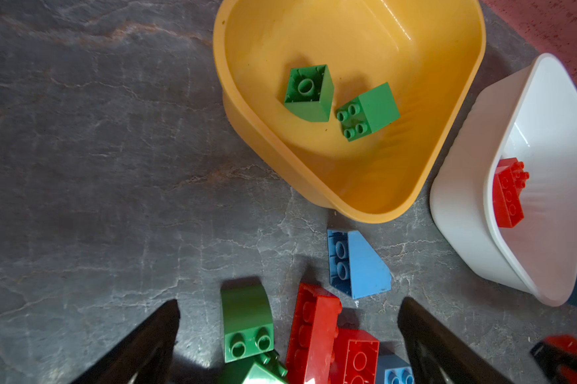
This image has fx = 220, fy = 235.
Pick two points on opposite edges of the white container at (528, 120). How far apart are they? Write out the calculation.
Real size ≈ 23.9 cm
Opposite edges: (493, 280), (544, 54)
Apparent size = sqrt((544 - 493)^2 + (280 - 54)^2) = 232 px
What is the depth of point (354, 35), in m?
0.230
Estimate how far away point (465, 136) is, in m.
0.256
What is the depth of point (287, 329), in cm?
18.1
